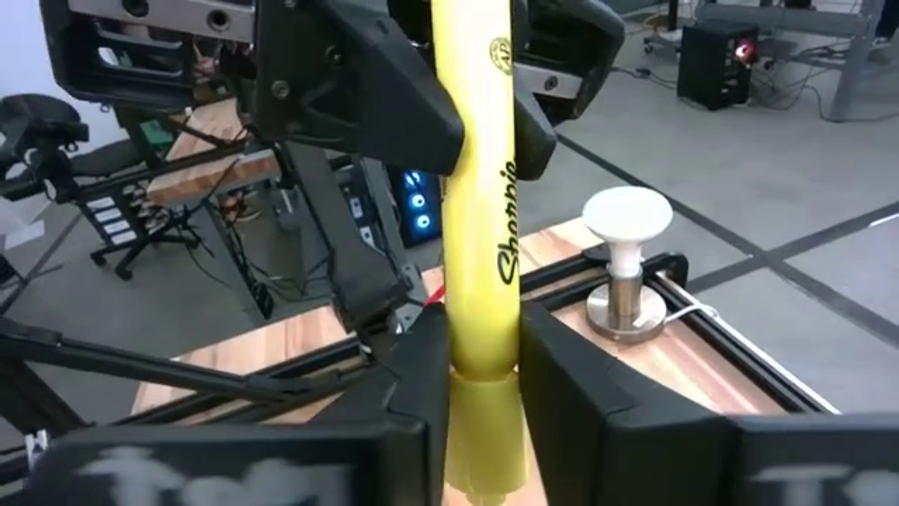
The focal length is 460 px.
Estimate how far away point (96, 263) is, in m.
2.886
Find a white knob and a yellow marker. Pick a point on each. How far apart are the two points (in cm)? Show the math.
White knob: at (628, 212), depth ≈ 50.1 cm
Yellow marker: at (472, 34), depth ≈ 9.5 cm
Offset across the image ≈ 19.4 cm
Depth offset = 50.1 − 9.5 = 40.6 cm
Distance = √(offset across the image² + depth offset²) = √(19.4² + 40.6²) = 45.0 cm
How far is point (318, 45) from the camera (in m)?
0.126
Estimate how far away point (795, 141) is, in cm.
253.6
